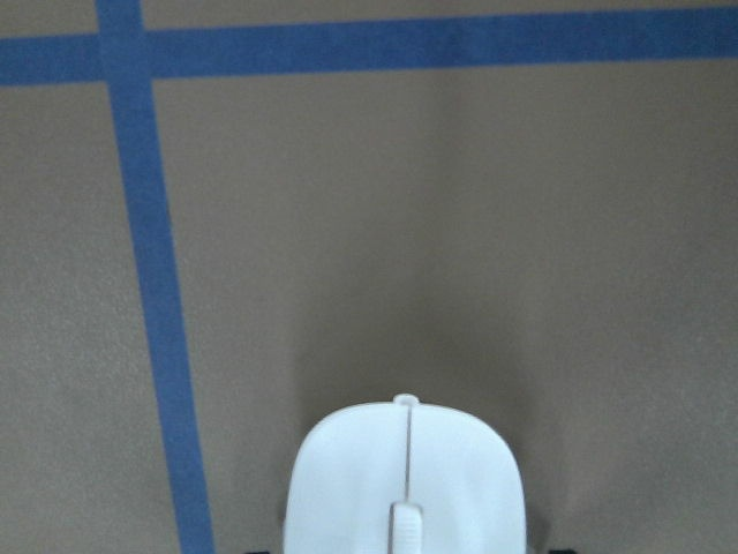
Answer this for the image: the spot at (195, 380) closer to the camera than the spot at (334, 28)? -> No
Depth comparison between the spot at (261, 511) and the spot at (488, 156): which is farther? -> The spot at (261, 511)
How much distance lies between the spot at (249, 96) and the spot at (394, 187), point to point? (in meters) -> 0.039 metres
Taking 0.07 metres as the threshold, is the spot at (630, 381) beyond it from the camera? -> Yes
